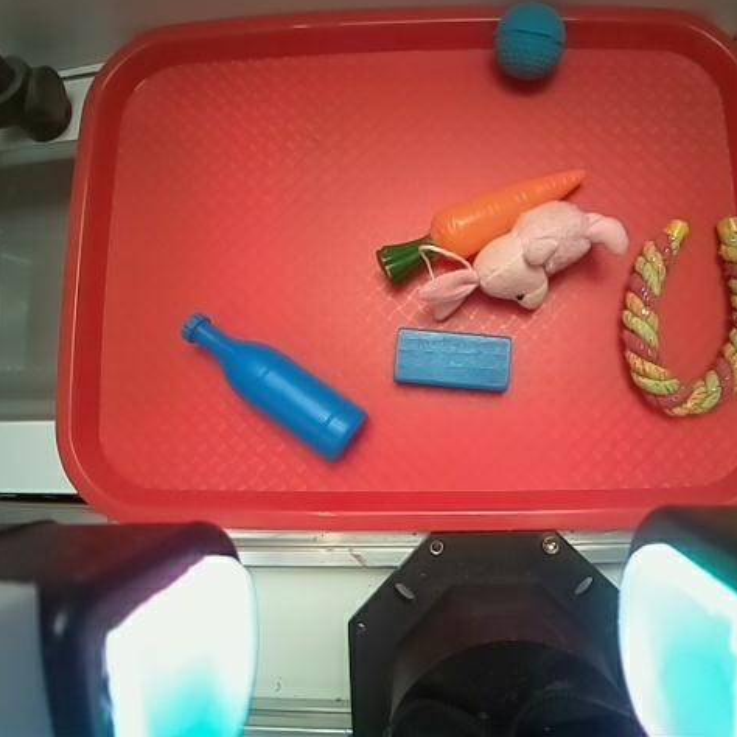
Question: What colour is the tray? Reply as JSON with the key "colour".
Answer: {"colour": "red"}

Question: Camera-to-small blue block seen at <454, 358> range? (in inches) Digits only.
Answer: 12.1

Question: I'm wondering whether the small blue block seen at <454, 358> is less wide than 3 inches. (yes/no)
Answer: Yes.

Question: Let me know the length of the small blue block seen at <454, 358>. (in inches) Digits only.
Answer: 2.7

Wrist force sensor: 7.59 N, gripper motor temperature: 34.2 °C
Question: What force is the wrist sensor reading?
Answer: The wrist force sensor reads 7.59 N.

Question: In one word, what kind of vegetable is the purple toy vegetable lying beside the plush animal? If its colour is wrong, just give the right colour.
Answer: Orange

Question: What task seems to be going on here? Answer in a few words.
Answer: Picking up toys from a tray

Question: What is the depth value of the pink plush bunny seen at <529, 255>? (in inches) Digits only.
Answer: 11.4

